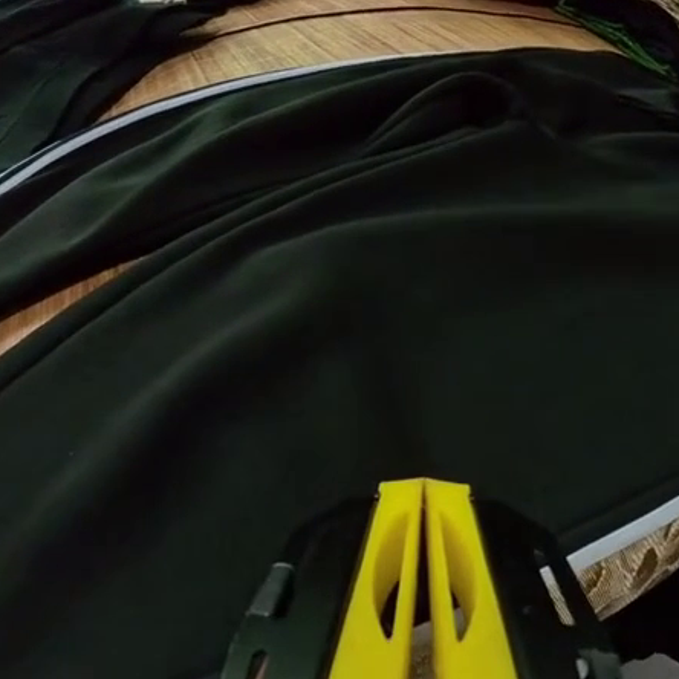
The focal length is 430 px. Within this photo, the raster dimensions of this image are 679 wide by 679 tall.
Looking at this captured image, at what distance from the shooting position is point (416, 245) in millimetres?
245

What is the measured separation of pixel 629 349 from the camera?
0.668 ft

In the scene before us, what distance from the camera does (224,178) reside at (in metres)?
0.305

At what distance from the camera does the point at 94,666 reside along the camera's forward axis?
0.125 metres

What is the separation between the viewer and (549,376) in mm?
194

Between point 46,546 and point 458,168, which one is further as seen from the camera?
point 458,168

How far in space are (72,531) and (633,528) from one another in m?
0.252

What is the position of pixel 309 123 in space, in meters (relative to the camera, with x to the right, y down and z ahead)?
(-0.027, -0.164, 0.320)

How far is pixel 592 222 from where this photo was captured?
0.864ft

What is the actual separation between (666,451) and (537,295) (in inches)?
4.21

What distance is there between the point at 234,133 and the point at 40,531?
277 mm

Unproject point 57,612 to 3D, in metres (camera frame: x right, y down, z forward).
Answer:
(-0.128, 0.101, 0.141)

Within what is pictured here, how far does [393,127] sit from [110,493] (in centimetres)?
30.3

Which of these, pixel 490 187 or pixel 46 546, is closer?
pixel 46 546

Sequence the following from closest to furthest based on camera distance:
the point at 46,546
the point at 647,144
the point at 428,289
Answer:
the point at 46,546 < the point at 428,289 < the point at 647,144

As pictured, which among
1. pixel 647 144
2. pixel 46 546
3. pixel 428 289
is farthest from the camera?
pixel 647 144

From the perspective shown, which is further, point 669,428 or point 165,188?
point 165,188

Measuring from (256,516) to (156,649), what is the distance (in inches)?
2.60

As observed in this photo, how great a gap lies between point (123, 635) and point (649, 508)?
0.771 ft

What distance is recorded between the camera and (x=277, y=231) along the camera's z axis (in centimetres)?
26.5

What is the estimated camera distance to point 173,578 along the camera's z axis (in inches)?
5.76

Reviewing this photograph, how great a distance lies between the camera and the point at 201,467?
0.175 metres

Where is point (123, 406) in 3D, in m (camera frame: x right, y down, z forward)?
(-0.105, 0.025, 0.200)
